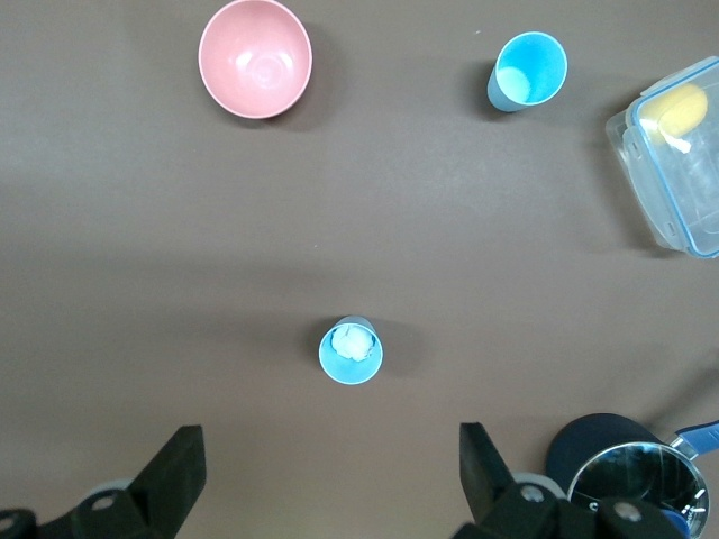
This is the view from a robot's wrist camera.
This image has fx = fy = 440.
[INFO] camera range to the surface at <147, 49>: 55.4 cm
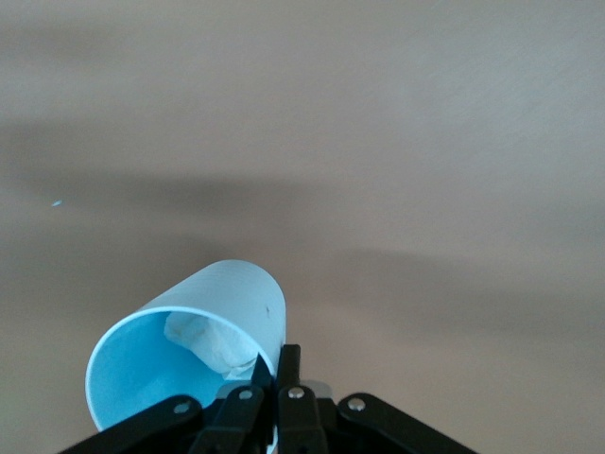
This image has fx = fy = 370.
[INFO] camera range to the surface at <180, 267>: 35.0 cm
